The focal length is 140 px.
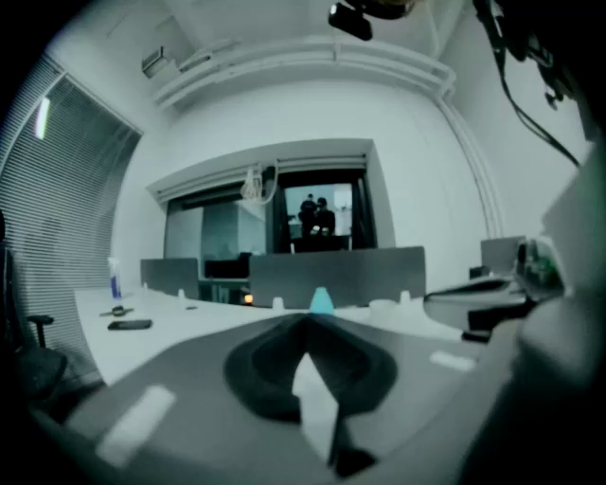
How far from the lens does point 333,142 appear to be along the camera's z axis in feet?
2.806

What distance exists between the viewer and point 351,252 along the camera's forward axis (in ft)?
1.838

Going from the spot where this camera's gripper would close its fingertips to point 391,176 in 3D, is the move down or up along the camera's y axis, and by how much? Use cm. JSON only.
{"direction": "up", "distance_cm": 46.7}

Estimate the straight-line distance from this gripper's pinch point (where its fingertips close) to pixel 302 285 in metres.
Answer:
0.485

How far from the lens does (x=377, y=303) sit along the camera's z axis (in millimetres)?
388

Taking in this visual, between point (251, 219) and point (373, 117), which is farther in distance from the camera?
point (251, 219)

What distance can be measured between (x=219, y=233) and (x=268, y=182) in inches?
31.41

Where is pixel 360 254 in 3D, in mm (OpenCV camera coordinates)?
(225, 49, 556)

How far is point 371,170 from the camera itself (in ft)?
3.021

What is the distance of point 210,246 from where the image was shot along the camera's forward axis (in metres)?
1.379

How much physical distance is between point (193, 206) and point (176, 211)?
0.770 ft

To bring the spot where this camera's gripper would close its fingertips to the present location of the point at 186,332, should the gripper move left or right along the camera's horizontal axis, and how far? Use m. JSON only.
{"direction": "left", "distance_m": 0.391}

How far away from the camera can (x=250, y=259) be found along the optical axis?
2.039 ft

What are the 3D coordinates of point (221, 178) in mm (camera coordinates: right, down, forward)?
(-711, -544, 1055)

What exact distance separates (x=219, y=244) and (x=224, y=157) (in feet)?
2.854

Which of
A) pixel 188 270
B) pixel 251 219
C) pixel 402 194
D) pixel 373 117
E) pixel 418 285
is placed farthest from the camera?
pixel 251 219

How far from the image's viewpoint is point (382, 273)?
53.9cm

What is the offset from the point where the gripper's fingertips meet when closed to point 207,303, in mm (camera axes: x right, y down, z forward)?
(-518, 270, 525)

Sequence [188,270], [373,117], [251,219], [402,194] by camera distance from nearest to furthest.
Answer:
[188,270] < [402,194] < [373,117] < [251,219]

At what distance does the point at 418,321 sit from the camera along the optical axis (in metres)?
0.339

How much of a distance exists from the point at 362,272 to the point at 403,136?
1093mm

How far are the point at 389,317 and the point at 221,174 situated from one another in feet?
4.631

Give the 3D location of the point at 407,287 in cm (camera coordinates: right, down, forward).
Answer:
(44.0, 19.4, 52.0)

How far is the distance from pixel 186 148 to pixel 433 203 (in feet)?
6.658

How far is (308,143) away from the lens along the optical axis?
0.861 meters

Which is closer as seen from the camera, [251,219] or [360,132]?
[360,132]

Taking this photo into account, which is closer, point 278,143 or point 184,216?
point 278,143
